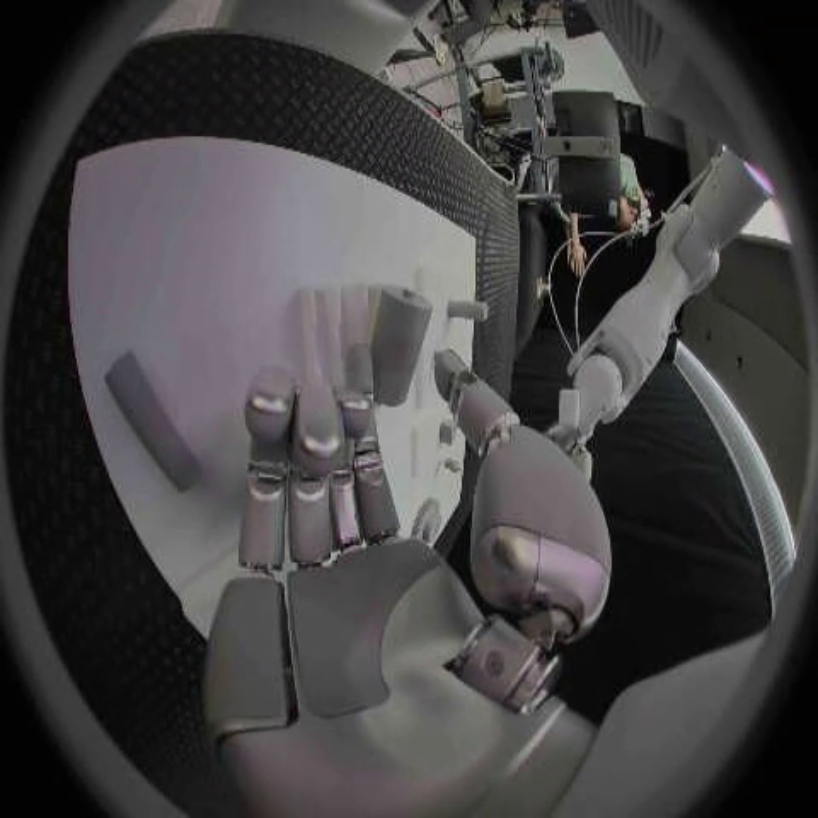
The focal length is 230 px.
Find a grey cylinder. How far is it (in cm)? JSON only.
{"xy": [401, 322], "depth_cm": 13.2}
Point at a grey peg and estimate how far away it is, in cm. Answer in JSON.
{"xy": [472, 311], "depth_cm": 22.0}
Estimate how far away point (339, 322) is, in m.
0.138
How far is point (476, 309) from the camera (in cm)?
21.7
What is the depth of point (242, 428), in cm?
10.2
